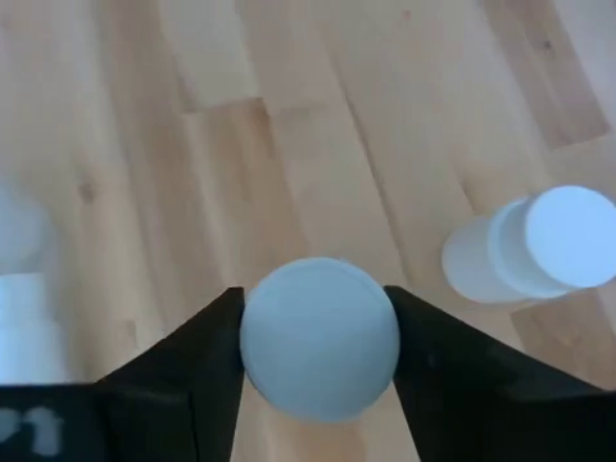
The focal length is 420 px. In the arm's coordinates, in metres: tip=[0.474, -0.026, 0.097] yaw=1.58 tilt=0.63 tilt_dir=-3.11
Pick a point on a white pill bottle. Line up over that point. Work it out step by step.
White pill bottle: at (320, 336)
Spot straight below the gripper: (319, 307)
Error right in the image ≈ -0.002 m
Error up in the image ≈ -0.008 m
Image right, in the arm's axes = (cos(yaw), sin(yaw)) = (cos(1.58), sin(1.58)) = (-0.009, 1.000)
Image up, in the arm's axes = (-sin(yaw), cos(yaw)) = (-1.000, -0.009)
Move = error right × image right + error up × image up = -0.002 × (-0.009, 1.000) + (-0.008) × (-1.000, -0.009) = (0.008, -0.002) m
Target = tip + move = (0.474, -0.026) + (0.008, -0.002) = (0.482, -0.028) m
Distance to move = √(0.008² + (-0.002)²) = 0.008 m
Lined up before the move (within 0.02 m)? 0.008 < 0.02, so yes
